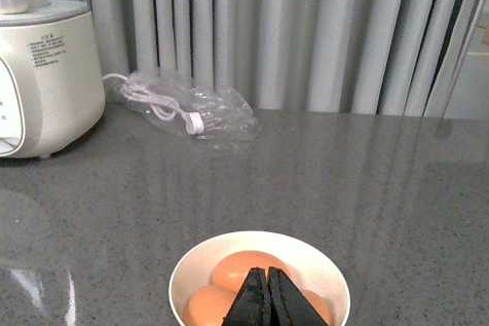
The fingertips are 0.170 meters off the tabletop.
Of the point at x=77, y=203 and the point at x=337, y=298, the point at x=337, y=298 is higher.
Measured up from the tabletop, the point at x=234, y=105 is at 0.037 meters.
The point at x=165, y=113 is 0.018 meters above the tabletop.
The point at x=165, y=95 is 0.037 meters above the tabletop.
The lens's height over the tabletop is 0.240 meters.
